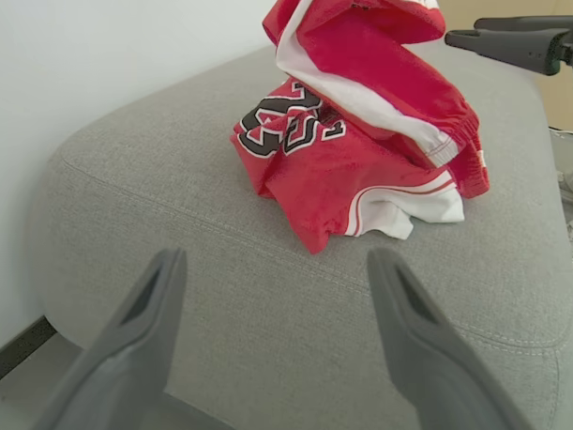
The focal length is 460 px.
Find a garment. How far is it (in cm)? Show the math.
Position in the image: (355, 143)
Endpoints: (234, 147), (440, 76)
Span in pixels = √((440 - 234)² + (147 - 76)²) = 218 px
True span ≈ 17.3 cm
Depth = focal length × true span / span in pixels = 460 × 17.3 / 218 = 36.5 cm
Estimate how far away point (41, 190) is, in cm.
46.9
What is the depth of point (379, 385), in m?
0.367
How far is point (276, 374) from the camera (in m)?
0.403
